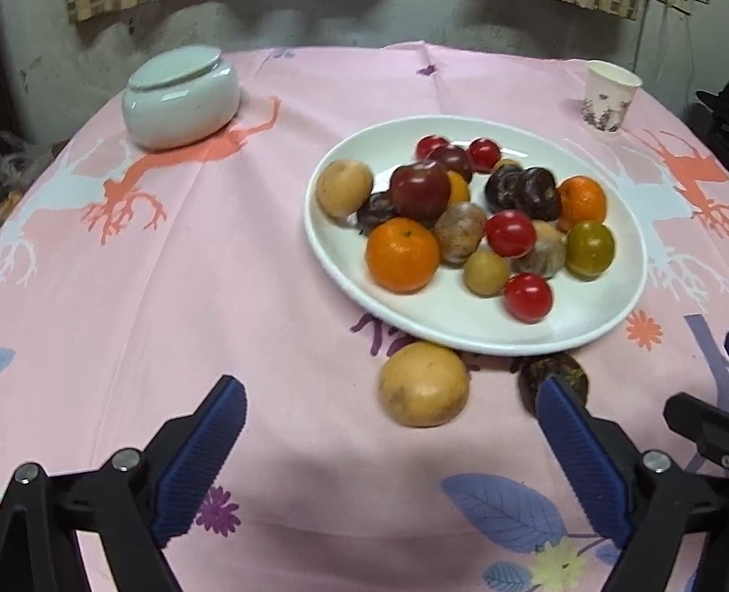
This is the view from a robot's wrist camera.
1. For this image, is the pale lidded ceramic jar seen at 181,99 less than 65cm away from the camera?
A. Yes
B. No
A. Yes
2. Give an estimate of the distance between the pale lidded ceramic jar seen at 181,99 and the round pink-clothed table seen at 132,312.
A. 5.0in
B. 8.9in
B. 8.9in
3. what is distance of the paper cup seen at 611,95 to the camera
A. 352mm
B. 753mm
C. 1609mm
A. 352mm
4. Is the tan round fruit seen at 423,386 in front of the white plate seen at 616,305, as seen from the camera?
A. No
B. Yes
B. Yes
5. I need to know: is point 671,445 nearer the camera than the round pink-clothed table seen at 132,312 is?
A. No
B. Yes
B. Yes
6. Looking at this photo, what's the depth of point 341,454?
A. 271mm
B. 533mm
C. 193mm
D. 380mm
C. 193mm
